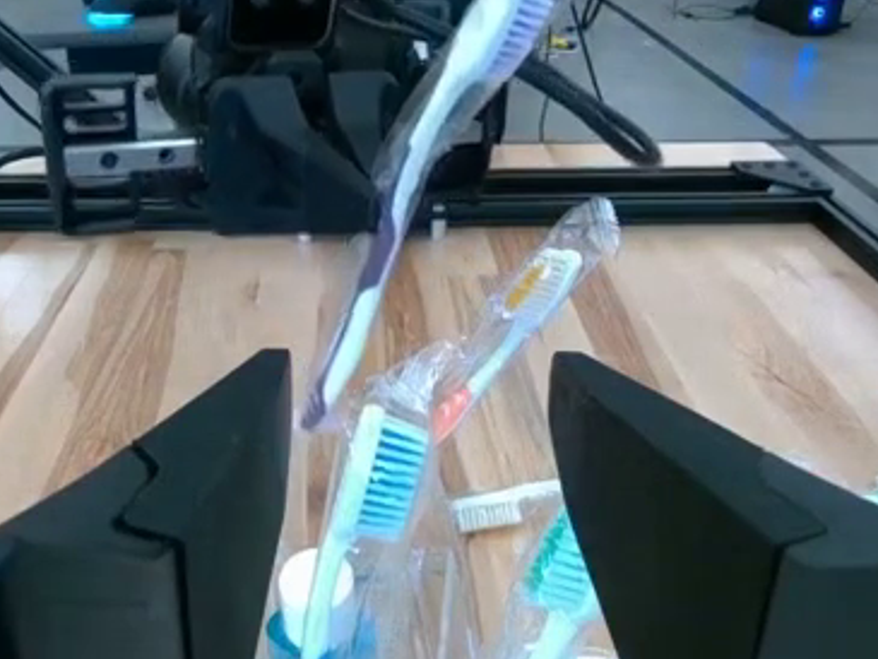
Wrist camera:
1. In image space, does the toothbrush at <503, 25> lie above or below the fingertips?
above
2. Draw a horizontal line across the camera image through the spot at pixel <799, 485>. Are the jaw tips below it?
no
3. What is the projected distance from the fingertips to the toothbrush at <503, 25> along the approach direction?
~92 mm
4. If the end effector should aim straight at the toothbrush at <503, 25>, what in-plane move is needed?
right: 26 mm, then up: 40 mm
